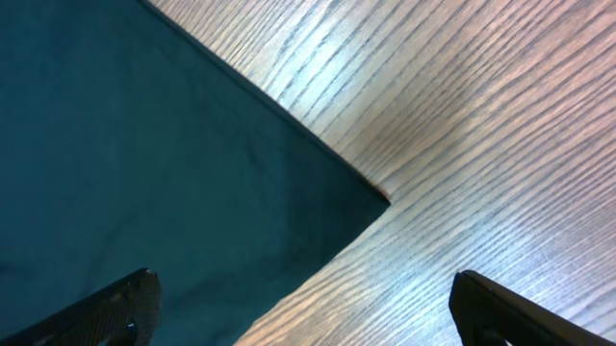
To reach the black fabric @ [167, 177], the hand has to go left.
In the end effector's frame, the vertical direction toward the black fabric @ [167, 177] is down.
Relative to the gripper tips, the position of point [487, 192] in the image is higher.
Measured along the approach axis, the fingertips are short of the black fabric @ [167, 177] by 16.2 centimetres.
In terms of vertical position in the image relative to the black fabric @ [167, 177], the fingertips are further down.
